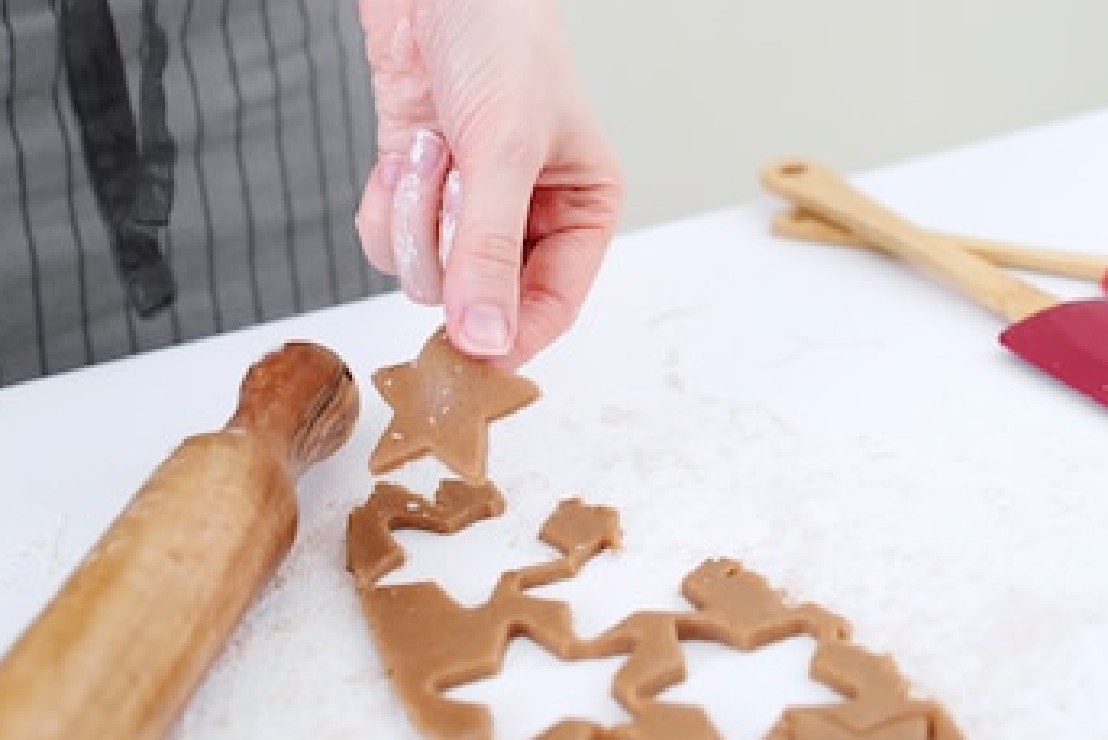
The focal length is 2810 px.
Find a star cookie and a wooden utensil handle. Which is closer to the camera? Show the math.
Star cookie: at (447, 408), depth ~ 106.8 cm
Wooden utensil handle: at (973, 243), depth ~ 127.4 cm
Depths: 106.8 < 127.4
Closer: star cookie
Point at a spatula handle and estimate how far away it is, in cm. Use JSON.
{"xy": [906, 240], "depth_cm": 125.7}
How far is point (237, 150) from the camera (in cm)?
131.0
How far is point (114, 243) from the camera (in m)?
1.24
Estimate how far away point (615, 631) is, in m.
0.99
